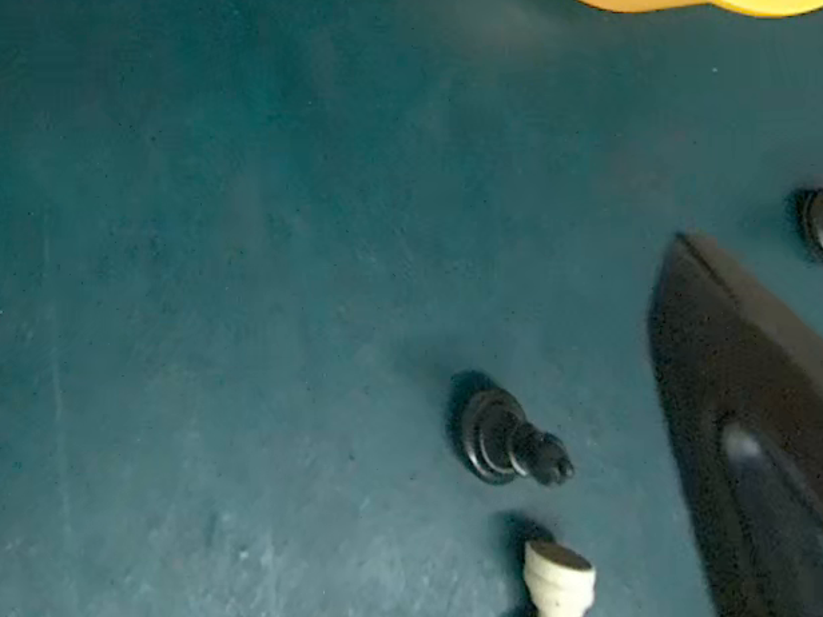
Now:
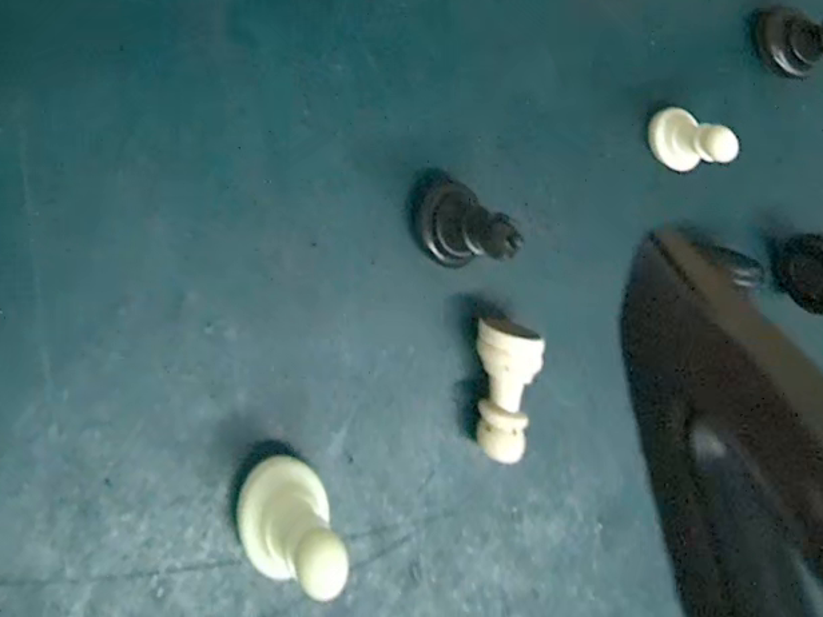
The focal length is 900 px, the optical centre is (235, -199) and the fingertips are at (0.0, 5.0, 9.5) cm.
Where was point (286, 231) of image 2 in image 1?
[322, 443]
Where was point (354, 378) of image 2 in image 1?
[395, 609]
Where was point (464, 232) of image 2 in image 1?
[509, 449]
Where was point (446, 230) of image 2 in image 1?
[490, 445]
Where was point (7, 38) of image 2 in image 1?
[40, 231]
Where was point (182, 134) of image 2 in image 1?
[216, 335]
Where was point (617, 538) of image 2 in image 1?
out of view
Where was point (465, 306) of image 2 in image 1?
[511, 527]
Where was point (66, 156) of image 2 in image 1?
[97, 361]
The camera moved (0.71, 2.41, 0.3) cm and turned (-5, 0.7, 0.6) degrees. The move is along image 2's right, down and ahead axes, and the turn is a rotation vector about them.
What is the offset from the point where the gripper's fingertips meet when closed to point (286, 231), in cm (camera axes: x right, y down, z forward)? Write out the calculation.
Match in image 1: (322, 443)
Lens distortion: small, but non-square pixels can throw off triangulation
Depth: about 22.4 cm
Right of the camera: about 1.3 cm
Down from the camera: about 10.0 cm
Offset = (right, down, depth) - fingertips = (1.3, 10.0, 22.4) - (0.0, 5.0, 9.5) = (1.3, 5.0, 12.9) cm
Would the fingertips close on that exact spot? no
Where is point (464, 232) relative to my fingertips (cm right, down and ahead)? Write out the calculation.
Match in image 1: (509, 449)
Lens distortion: small, but non-square pixels can throw off triangulation
Depth: about 22.3 cm
Right of the camera: about 5.7 cm
Down from the camera: about 10.0 cm
Offset = (right, down, depth) - fingertips = (5.7, 10.0, 22.3) - (0.0, 5.0, 9.5) = (5.7, 5.0, 12.8) cm
Would the fingertips close on that exact spot? no
